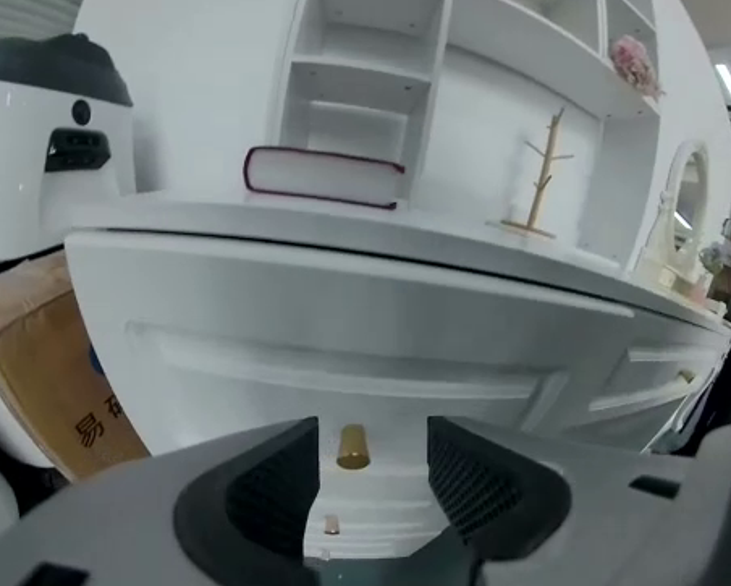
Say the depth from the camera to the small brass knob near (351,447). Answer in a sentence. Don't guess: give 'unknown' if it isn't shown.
Looking through the camera, the small brass knob near (351,447) is about 4.9 inches away.
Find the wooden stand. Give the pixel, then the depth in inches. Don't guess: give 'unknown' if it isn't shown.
(544,182), 21.3 inches
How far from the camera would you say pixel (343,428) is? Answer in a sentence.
The depth at pixel (343,428) is 5.6 inches.
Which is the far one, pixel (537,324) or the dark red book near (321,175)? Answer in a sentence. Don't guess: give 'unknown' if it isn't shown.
Measured from the camera, the farther of pixel (537,324) and the dark red book near (321,175) is the dark red book near (321,175).
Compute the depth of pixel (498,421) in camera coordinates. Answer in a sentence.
The depth of pixel (498,421) is 5.7 inches.
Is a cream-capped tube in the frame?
No
